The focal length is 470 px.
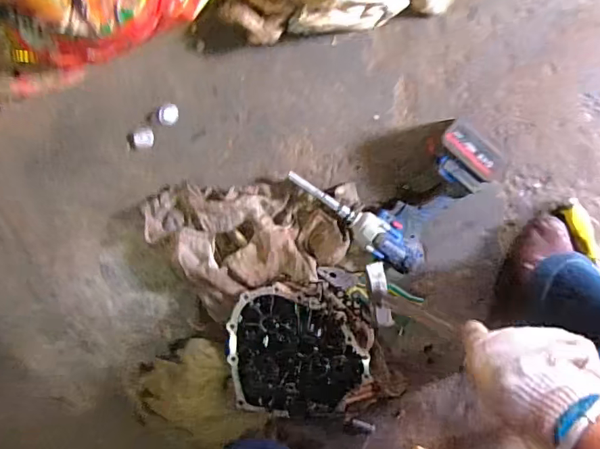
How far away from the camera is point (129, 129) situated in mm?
794

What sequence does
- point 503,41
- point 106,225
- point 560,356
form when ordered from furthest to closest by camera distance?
1. point 106,225
2. point 503,41
3. point 560,356

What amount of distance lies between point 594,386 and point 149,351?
75.8 cm

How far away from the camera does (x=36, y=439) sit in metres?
0.812

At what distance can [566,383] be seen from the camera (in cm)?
34.6

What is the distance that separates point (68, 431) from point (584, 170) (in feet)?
3.311

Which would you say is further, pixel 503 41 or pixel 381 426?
pixel 381 426

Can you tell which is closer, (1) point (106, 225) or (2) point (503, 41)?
(2) point (503, 41)

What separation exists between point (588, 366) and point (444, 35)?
1.869ft

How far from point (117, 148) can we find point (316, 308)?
0.438 meters

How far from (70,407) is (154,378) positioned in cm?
17.6

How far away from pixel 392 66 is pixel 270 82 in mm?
204

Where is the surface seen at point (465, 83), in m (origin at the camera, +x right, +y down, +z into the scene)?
(0.270, -0.232, 0.764)

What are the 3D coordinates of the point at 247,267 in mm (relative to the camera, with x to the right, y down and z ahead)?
(-88, 71, 790)

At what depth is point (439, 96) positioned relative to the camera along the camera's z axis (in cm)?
77.0

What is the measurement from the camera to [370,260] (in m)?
0.814

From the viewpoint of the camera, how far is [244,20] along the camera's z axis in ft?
2.321

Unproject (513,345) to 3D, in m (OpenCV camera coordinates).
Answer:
(0.177, 0.100, 0.391)

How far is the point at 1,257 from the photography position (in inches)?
34.27

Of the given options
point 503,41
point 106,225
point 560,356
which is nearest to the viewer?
point 560,356

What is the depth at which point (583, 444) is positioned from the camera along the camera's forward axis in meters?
0.311

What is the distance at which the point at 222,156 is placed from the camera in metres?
0.795

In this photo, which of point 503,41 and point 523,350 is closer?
point 523,350
